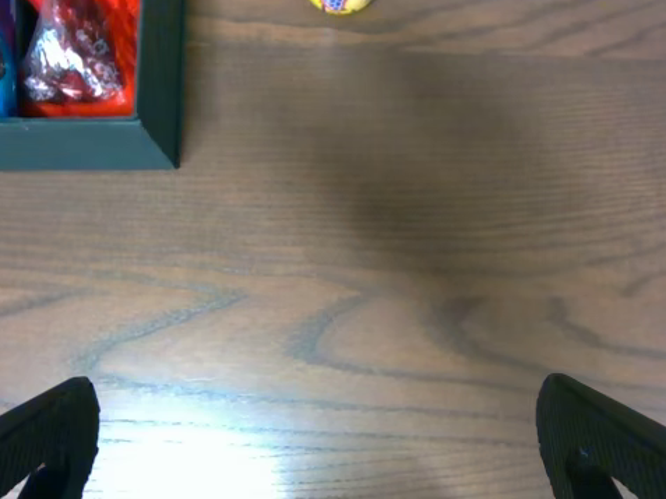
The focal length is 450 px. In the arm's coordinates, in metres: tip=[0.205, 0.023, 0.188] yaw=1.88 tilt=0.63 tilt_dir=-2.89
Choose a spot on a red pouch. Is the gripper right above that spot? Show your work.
Red pouch: pixel (78, 70)
Where the gripper would land: (300, 363)
Offset right in the picture ≈ -0.138 m
Offset up in the picture ≈ 0.174 m
Picture right, in the arm's axes = (cos(yaw), sin(yaw)) = (cos(1.88), sin(1.88)) = (-0.304, 0.953)
Picture up, in the arm's axes = (-sin(yaw), cos(yaw)) = (-0.953, -0.304)
Move = offset right × picture right + offset up × picture up = -0.138 × (-0.304, 0.953) + 0.174 × (-0.953, -0.304) = (-0.124, -0.184) m
New position = tip + move = (0.205, 0.023) + (-0.124, -0.184) = (0.081, -0.161) m
Length of the move = √((-0.124)² + (-0.184)²) = 0.222 m
Lined up (within 0.02 m)? 0.222 ≥ 0.02, so no
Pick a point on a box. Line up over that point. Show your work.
Box: pixel (130, 143)
Where the gripper would land: (300, 363)
Offset right in the picture ≈ -0.100 m
Offset up in the picture ≈ 0.124 m
Picture right, in the arm's axes = (cos(yaw), sin(yaw)) = (cos(1.88), sin(1.88)) = (-0.304, 0.953)
Picture up, in the arm's axes = (-sin(yaw), cos(yaw)) = (-0.953, -0.304)
Move = offset right × picture right + offset up × picture up = -0.100 × (-0.304, 0.953) + 0.124 × (-0.953, -0.304) = (-0.088, -0.133) m
New position = tip + move = (0.205, 0.023) + (-0.088, -0.133) = (0.117, -0.110) m
Length of the move = √((-0.088)² + (-0.133)²) = 0.159 m
Lined up before moving (within 0.02 m)? 0.159 ≥ 0.02, so no
